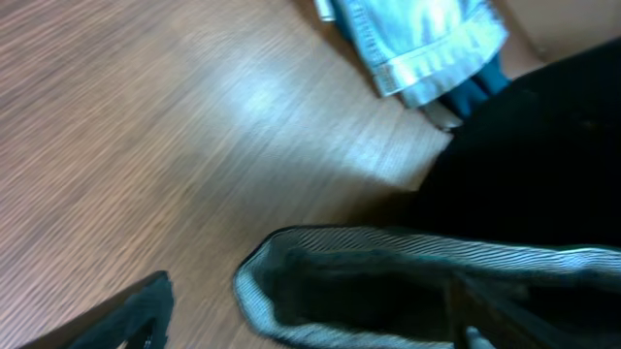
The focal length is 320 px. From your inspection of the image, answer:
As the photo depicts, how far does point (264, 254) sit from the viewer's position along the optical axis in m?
0.225

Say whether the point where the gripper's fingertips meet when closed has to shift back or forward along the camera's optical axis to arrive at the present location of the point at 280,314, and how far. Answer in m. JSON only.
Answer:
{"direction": "forward", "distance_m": 0.126}

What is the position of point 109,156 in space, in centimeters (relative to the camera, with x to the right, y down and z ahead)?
(-12.8, -1.2, 19.8)

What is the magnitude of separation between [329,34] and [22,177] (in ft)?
0.912

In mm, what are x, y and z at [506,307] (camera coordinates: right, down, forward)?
(43, 29, 69)

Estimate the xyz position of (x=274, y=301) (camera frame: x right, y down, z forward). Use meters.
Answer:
(-0.026, 0.089, 0.221)

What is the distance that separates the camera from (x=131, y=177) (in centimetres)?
20.2

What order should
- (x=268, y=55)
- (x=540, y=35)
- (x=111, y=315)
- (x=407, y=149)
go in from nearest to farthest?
(x=111, y=315)
(x=268, y=55)
(x=407, y=149)
(x=540, y=35)

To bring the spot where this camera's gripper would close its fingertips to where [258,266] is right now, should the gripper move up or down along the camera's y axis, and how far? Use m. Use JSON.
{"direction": "down", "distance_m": 0.031}

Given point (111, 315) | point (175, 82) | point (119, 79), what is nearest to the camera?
point (111, 315)

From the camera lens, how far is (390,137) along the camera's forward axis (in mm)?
347

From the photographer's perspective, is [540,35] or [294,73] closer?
[294,73]

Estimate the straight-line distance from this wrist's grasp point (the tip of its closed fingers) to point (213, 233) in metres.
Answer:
0.146

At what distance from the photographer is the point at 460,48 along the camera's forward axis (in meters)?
0.355

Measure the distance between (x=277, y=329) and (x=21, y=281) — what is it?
0.151m

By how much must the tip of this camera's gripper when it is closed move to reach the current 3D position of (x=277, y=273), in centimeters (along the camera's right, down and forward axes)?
(-2.3, 3.5, 12.4)

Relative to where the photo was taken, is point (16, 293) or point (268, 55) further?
point (268, 55)

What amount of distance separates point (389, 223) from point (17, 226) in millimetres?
283

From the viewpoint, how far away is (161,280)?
0.089m

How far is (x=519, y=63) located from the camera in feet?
1.933

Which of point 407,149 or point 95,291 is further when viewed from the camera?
point 407,149

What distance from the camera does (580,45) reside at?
0.608 metres

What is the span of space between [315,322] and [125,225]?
141 millimetres

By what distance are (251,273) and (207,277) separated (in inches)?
1.19

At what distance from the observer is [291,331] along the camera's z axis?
8.70 inches

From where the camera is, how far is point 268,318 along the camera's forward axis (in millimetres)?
222

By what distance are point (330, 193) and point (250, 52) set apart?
141 millimetres
